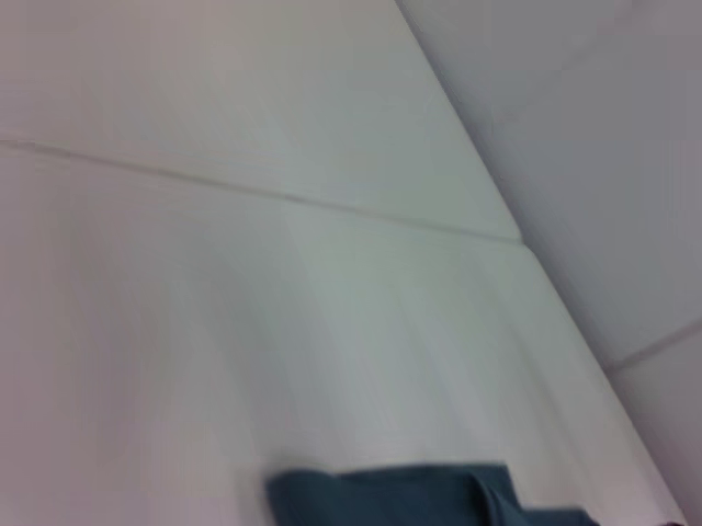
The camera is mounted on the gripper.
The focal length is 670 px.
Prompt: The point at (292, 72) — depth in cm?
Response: 70.6

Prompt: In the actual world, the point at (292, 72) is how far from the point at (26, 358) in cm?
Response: 46.3

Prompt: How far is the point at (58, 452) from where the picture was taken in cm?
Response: 31.7

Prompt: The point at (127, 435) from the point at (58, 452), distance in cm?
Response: 3.7

